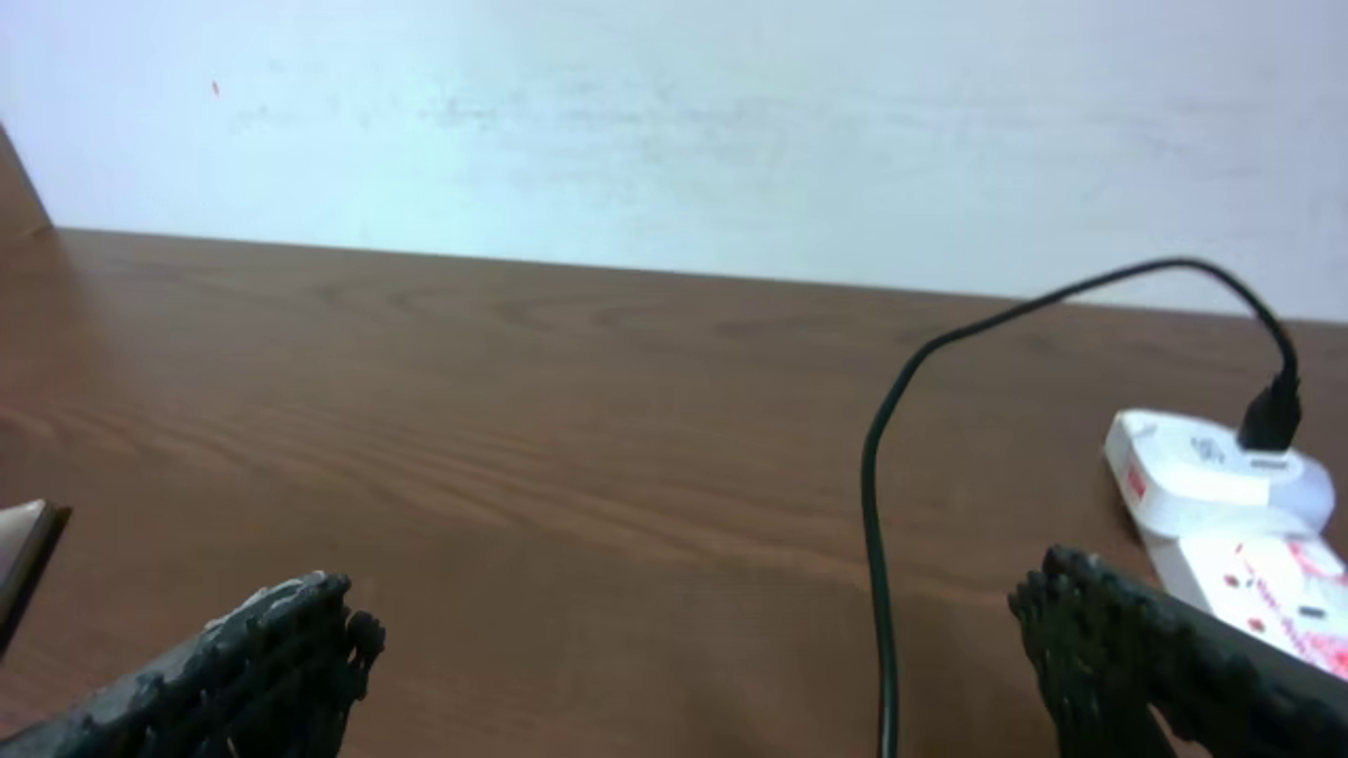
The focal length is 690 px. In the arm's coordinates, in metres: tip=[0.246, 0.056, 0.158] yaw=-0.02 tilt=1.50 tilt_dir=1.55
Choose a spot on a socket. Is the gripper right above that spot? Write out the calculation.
Socket: pixel (1245, 525)
Going straight down, the gripper lands: below the image
Error right in the image ≈ 0.241 m
Error up in the image ≈ 0.156 m
Image right, in the arm's axes = (cos(yaw), sin(yaw)) = (cos(-0.02), sin(-0.02)) = (1.000, -0.020)
Image up, in the arm's axes = (-sin(yaw), cos(yaw)) = (0.020, 1.000)
Move = error right * image right + error up * image up = 0.241 * (1.000, -0.020) + 0.156 * (0.020, 1.000) = (0.244, 0.151) m
Target = tip + move = (0.246, 0.056) + (0.244, 0.151) = (0.490, 0.207) m
Length of the move = sqrt(0.244^2 + 0.151^2) = 0.287 m
Lined up (within 0.02 m)? 0.287 >= 0.02, so no
